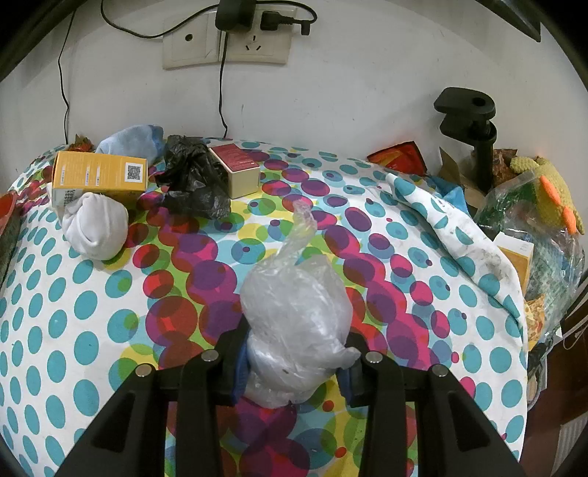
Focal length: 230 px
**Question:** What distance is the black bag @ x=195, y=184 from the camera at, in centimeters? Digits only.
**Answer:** 16.6

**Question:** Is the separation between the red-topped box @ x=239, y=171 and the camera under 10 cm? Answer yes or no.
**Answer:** no

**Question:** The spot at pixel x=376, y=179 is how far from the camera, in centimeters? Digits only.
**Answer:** 25.5

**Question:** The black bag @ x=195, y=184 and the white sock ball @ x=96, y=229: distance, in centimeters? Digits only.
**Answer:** 8.7

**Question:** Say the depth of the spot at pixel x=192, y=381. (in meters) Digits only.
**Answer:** 0.060

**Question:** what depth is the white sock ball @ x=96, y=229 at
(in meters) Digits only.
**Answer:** 0.106

